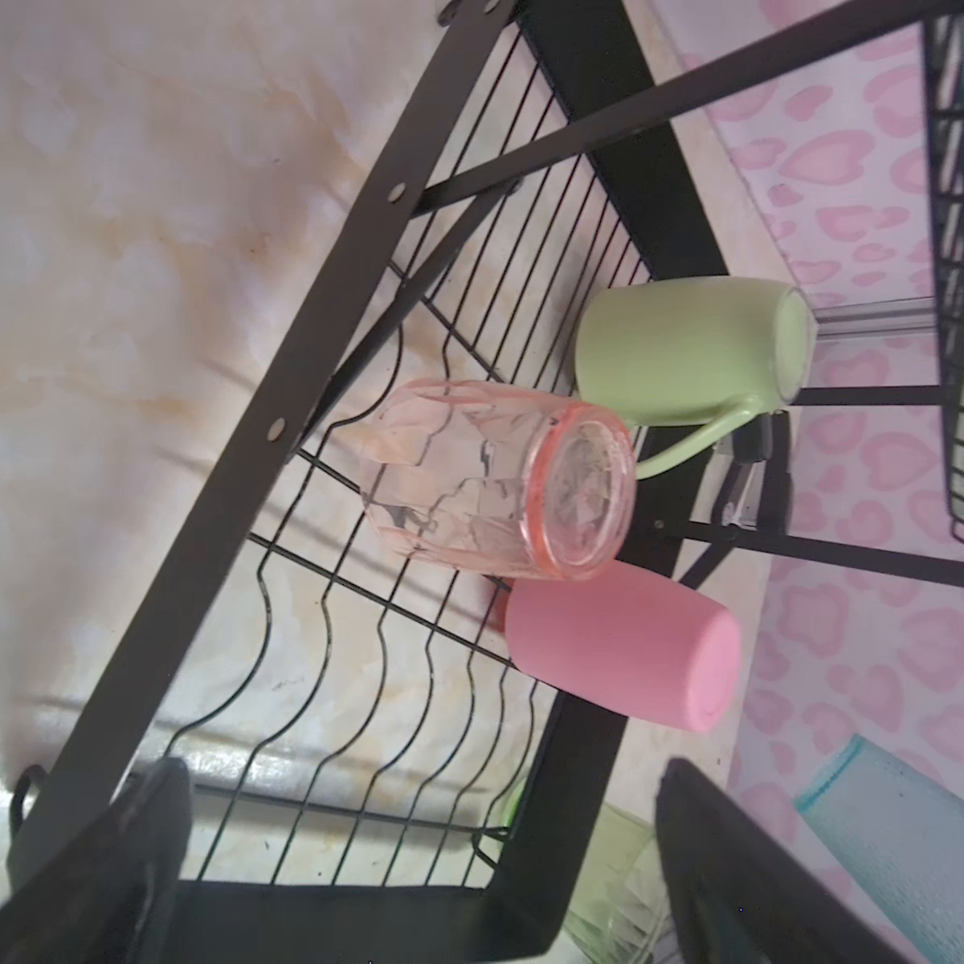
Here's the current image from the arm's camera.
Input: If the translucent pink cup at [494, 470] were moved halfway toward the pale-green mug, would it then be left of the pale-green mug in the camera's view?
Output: yes
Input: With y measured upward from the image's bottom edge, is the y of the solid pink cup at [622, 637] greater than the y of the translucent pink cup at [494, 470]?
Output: no
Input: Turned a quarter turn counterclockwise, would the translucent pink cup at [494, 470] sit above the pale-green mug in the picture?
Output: no
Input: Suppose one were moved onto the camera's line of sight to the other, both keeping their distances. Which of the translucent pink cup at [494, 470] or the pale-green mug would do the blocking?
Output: the translucent pink cup
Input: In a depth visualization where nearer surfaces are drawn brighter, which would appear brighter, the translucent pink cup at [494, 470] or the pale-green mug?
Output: the translucent pink cup
